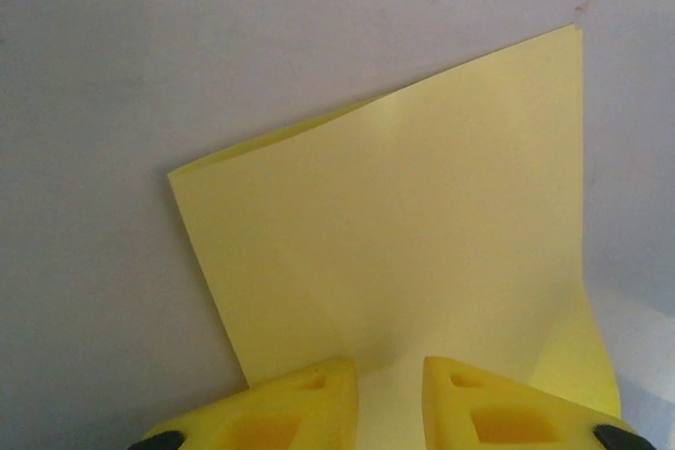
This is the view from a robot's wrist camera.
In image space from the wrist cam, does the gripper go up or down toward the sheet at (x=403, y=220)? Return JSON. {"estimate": "up"}
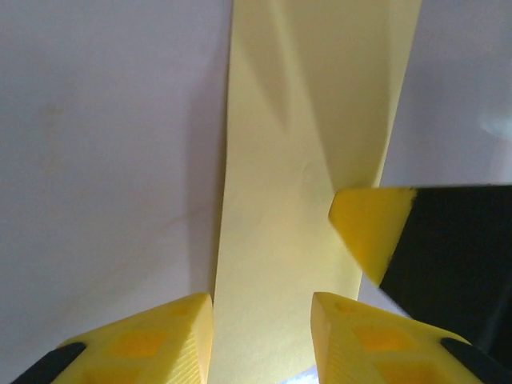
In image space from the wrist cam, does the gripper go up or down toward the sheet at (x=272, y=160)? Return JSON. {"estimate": "up"}
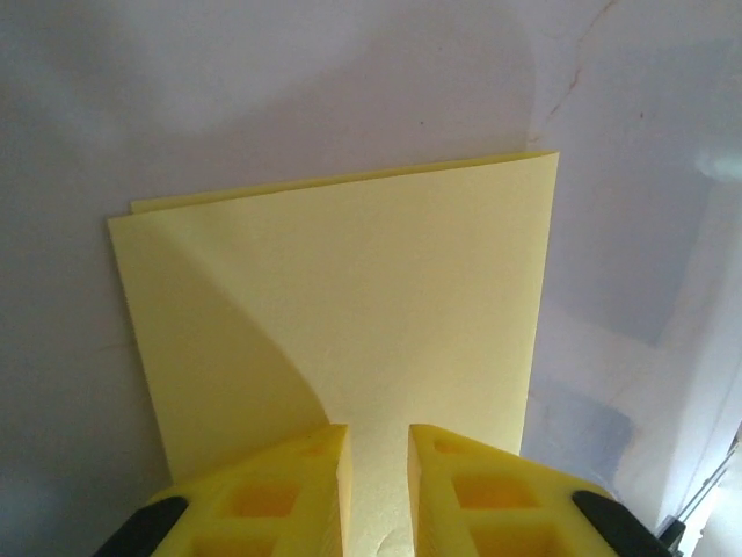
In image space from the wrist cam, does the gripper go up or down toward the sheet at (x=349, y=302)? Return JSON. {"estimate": "up"}
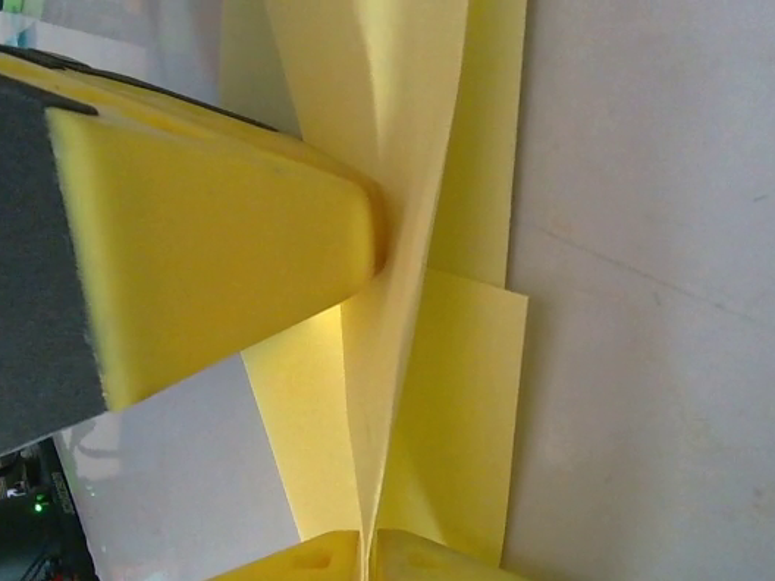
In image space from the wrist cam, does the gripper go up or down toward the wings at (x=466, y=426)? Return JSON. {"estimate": "up"}
